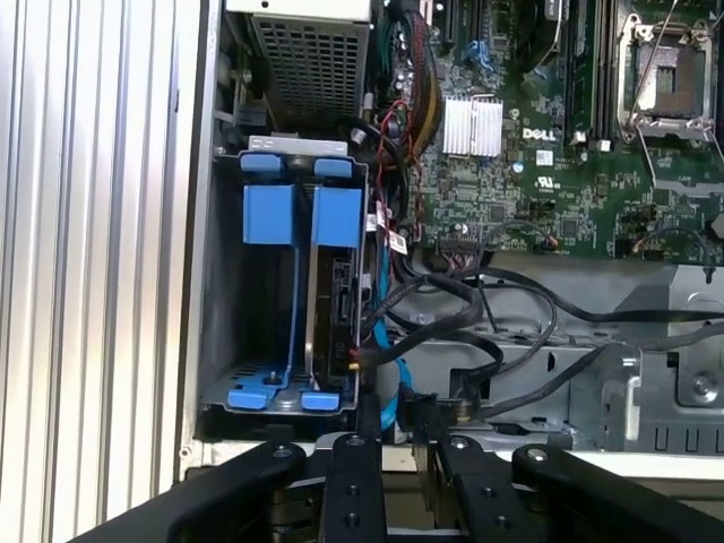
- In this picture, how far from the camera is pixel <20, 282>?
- 330 mm
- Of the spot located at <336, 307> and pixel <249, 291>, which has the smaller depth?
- The spot located at <336, 307>
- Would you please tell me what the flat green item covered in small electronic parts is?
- It is a computer motherboard.
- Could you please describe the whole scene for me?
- The photo looks down into an open computer case, with a green circuit board at the upper right and a drive bay with blue plastic parts near the middle. Black cables run across the metal floor of the case, and a ridged, silvery surface lies along the left side. Black gripper parts reach in from the bottom edge.
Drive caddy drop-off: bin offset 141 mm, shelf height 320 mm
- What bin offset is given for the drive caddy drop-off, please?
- 141 mm
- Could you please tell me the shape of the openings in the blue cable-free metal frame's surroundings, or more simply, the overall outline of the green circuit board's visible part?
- Roughly rectangular
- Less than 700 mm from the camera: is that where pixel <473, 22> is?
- Yes
